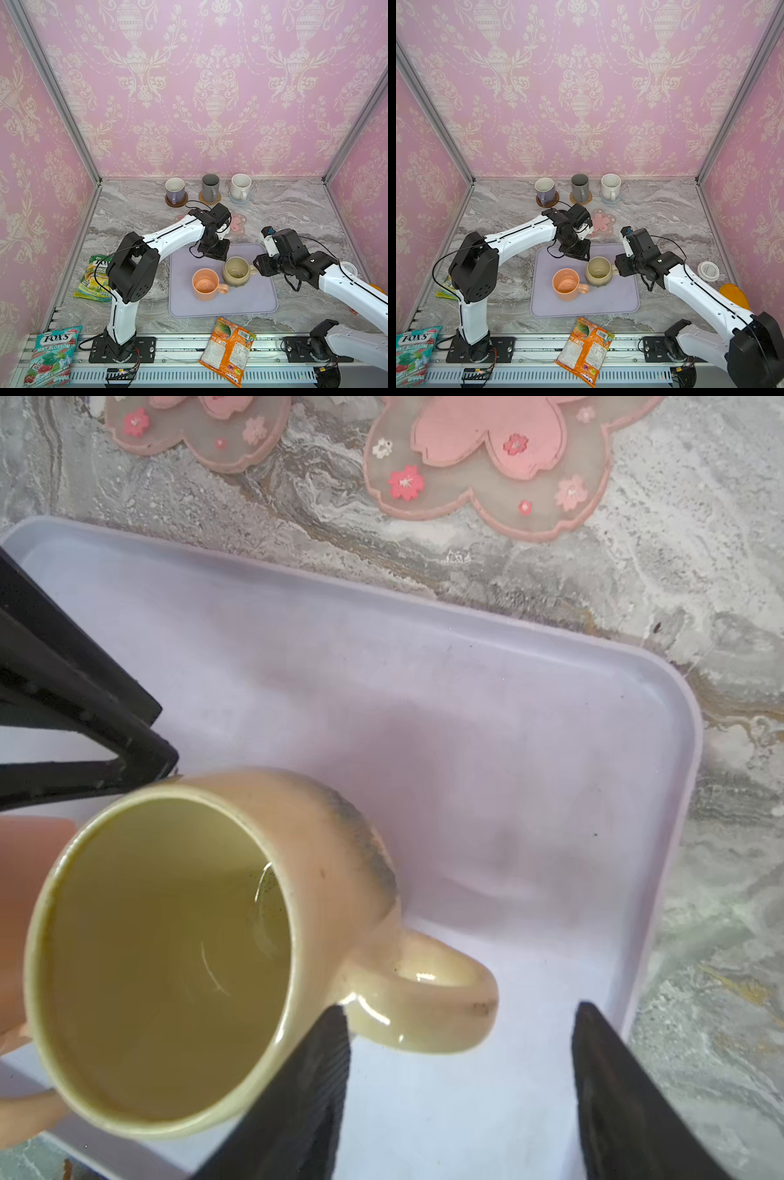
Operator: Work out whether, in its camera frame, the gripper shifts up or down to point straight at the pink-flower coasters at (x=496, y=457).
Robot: up
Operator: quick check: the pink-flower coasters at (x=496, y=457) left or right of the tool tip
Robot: right
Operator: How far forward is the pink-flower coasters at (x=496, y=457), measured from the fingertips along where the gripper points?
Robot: 18.9 cm
